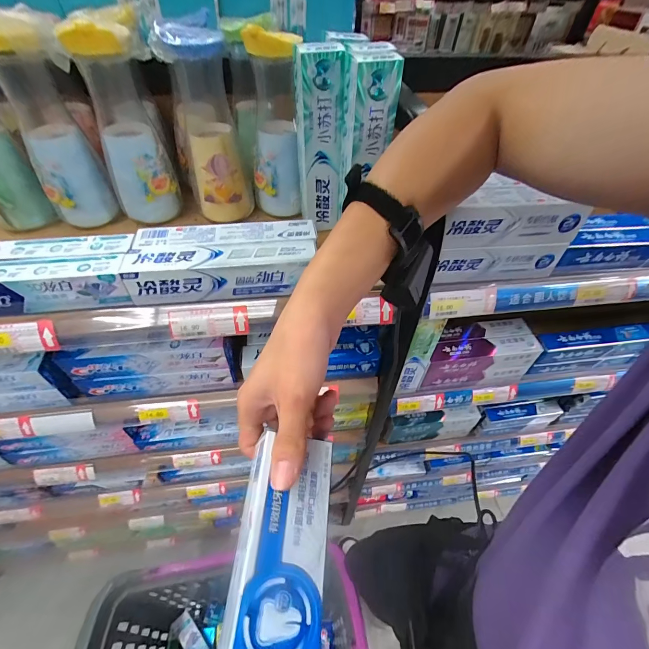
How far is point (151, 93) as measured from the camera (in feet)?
1.813

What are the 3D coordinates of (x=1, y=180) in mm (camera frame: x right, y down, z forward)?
(-442, -197, 477)

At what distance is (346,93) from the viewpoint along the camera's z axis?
39.5 cm

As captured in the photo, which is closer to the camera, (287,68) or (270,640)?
(270,640)

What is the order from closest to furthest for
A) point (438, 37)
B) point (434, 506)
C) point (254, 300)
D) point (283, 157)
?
point (254, 300)
point (283, 157)
point (434, 506)
point (438, 37)

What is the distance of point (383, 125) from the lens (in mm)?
404

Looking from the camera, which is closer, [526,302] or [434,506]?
[526,302]

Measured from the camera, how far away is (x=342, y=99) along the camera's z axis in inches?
16.03

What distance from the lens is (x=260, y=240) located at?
1.437 feet

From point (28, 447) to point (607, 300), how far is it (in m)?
0.998

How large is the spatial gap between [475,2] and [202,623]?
115.73 inches

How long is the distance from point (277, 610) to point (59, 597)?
1611 millimetres

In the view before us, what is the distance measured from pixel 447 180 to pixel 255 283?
24.1cm

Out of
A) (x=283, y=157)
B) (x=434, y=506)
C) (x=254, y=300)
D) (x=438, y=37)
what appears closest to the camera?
(x=254, y=300)

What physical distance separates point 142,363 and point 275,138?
370mm

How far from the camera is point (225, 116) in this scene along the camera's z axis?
0.531 meters

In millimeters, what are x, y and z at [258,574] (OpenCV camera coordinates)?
(-39, 149, 208)

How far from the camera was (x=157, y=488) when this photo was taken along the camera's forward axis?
2.794ft

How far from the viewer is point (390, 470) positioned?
3.359 feet

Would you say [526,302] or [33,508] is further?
[33,508]

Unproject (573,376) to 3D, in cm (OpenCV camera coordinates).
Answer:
(50.9, 10.6, 71.2)

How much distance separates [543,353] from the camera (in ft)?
2.105

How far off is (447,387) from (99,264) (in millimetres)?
603
